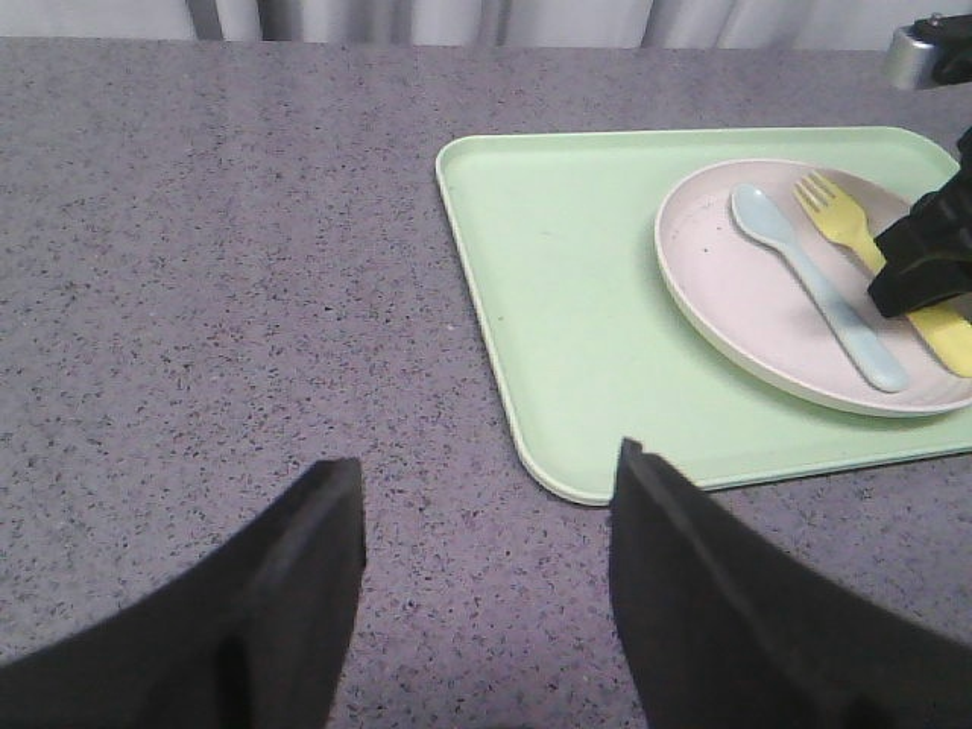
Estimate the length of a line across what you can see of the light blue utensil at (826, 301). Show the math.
Actual size: about 15.8 cm
Edge pixels: (734, 188), (900, 390)
Apparent size = sqrt((900 - 734)^2 + (390 - 188)^2) = 261 px
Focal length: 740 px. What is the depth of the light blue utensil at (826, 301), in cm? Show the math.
Depth = focal length * actual size / apparent size = 740 * 15.8 / 261 = 44.8 cm
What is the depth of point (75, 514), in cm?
29.6
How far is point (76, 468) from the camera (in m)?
0.31
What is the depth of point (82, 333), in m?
0.35
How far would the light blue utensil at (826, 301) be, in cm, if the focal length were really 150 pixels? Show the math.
Depth = focal length * actual size / apparent size = 150 * 15.8 / 261 = 9.1 cm
